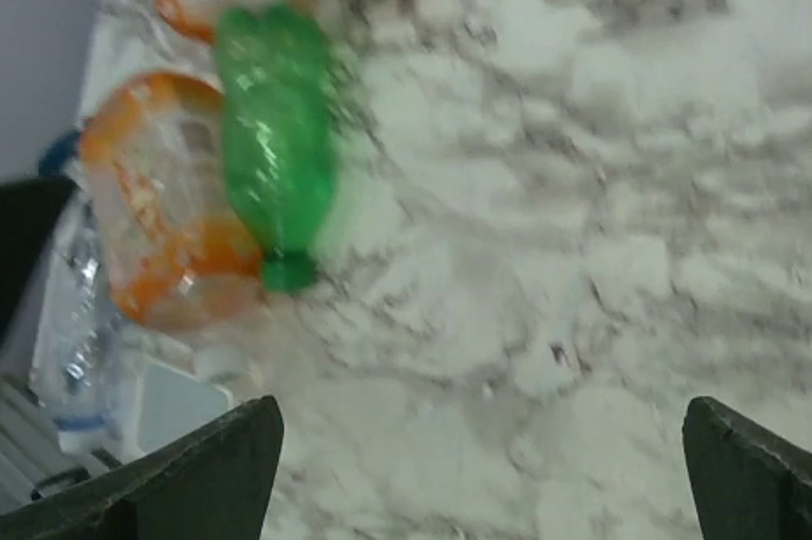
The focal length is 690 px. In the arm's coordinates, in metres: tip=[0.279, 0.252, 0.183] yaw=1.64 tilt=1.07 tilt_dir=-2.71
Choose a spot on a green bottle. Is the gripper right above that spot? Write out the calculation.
Green bottle: at (274, 51)
Spot straight below the gripper: (718, 396)
Offset right in the image ≈ -0.218 m
Offset up in the image ≈ 0.192 m
Image right, in the arm's axes = (cos(yaw), sin(yaw)) = (cos(1.64), sin(1.64)) = (-0.069, 0.998)
Image up, in the arm's axes = (-sin(yaw), cos(yaw)) = (-0.998, -0.069)
Move = offset right × image right + offset up × image up = -0.218 × (-0.069, 0.998) + 0.192 × (-0.998, -0.069) = (-0.177, -0.231) m
Target = tip + move = (0.279, 0.252) + (-0.177, -0.231) = (0.102, 0.021) m
Length of the move = √((-0.177)² + (-0.231)²) = 0.291 m
Lined up (within 0.02 m)? 0.291 ≥ 0.02, so no
